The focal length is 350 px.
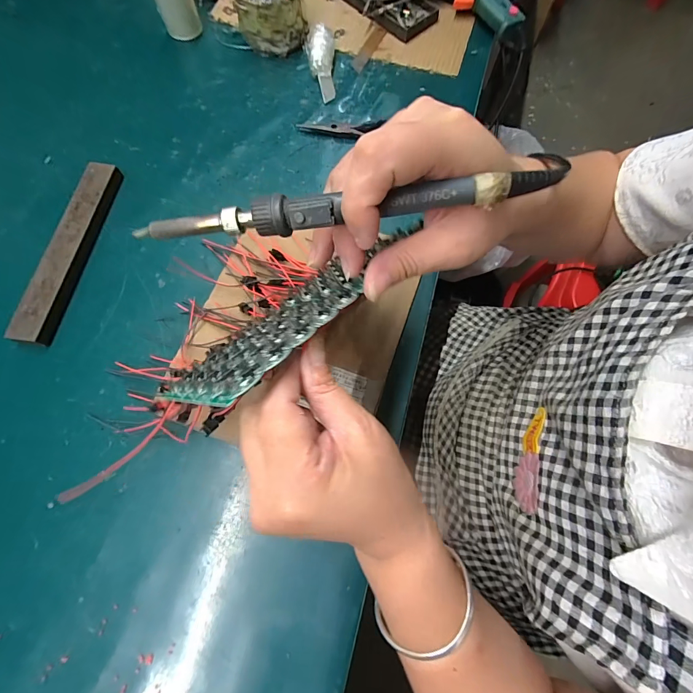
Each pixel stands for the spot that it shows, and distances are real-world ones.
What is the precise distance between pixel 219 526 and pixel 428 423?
22.6cm

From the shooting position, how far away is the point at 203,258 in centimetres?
37.8

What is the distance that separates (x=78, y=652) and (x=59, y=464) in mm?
142

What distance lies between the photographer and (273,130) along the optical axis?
0.444 m

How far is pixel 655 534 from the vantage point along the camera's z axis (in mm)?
143

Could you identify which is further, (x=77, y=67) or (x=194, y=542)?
(x=77, y=67)

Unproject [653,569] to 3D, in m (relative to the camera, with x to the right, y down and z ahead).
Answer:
(0.126, 0.091, 0.137)

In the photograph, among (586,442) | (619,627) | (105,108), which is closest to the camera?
(619,627)

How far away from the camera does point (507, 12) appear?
1.544 feet

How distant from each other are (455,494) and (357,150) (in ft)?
1.023

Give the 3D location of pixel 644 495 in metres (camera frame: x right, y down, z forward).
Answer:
(0.135, 0.067, 0.152)

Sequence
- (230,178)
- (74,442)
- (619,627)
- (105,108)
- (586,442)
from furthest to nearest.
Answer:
(105,108) > (230,178) > (74,442) > (586,442) > (619,627)

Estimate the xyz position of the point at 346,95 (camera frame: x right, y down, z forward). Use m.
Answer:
(0.002, -0.327, 0.460)

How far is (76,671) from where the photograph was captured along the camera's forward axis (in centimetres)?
26.1

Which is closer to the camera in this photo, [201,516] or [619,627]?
[619,627]

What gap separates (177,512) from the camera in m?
0.293

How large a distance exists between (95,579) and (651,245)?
51.3 centimetres

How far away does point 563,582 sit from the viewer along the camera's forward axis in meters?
0.183

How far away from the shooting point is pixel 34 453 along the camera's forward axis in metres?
0.316

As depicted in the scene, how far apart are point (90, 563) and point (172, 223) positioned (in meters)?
0.283

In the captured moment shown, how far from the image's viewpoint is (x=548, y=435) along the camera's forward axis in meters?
0.236

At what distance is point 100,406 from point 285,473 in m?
0.265

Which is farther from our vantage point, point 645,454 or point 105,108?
point 105,108
